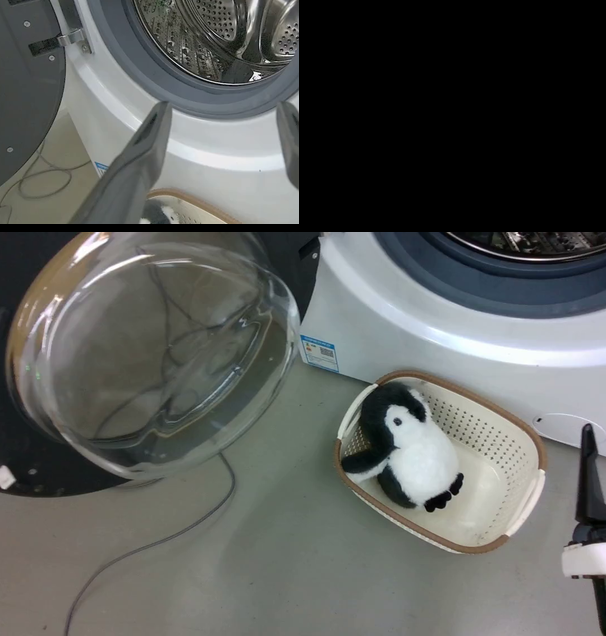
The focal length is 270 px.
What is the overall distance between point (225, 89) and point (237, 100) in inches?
1.72

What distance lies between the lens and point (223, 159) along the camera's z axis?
41.3 cm

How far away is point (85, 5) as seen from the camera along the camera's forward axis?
42.4 centimetres

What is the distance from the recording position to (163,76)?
44.8 centimetres

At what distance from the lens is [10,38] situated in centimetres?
40.9

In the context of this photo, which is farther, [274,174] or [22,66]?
[22,66]

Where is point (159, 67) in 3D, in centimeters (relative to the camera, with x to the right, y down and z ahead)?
(1.6, -7.5, 46.1)

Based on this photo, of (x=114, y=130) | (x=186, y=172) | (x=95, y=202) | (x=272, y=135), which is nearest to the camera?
(x=95, y=202)

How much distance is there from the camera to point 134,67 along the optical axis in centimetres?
43.6

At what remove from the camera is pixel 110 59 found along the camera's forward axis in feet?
1.514

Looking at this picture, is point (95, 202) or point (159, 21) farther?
point (159, 21)

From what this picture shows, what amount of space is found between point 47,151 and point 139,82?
2.254 ft

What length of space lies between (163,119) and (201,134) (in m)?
0.330

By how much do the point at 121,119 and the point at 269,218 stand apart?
304 millimetres

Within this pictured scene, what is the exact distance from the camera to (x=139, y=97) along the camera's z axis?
46.9 cm

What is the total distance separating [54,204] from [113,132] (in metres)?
0.376

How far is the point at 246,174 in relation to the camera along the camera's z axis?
38.4 centimetres

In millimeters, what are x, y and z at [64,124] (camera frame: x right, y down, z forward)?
(-324, 46, 1166)

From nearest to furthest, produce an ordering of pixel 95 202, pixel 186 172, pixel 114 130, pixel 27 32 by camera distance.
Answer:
pixel 95 202 < pixel 27 32 < pixel 186 172 < pixel 114 130

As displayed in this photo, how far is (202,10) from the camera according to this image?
65.2 centimetres

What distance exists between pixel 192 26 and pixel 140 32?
228 mm

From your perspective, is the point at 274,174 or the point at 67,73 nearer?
the point at 274,174

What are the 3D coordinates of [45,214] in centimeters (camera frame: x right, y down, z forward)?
(-25.8, 26.1, 77.3)
